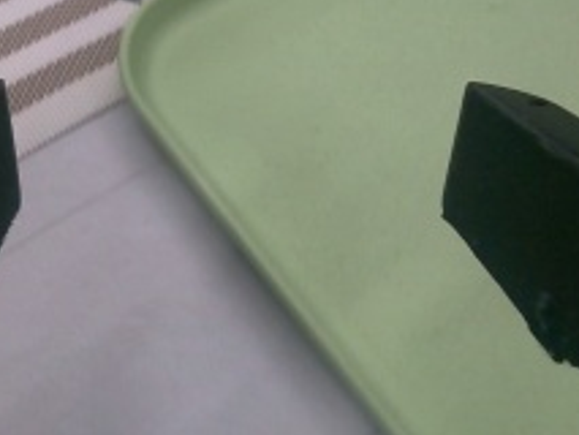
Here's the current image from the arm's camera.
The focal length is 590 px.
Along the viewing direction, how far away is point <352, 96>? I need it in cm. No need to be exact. It's 19 cm away.
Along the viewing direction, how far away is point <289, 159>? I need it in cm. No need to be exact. It's 18 cm away.
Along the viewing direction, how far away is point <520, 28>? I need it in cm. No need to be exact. It's 21 cm away.
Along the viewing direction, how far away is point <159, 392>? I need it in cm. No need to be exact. It's 15 cm away.
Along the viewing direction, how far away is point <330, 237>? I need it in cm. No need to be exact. It's 17 cm away.
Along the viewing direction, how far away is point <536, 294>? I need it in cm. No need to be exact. It's 9 cm away.
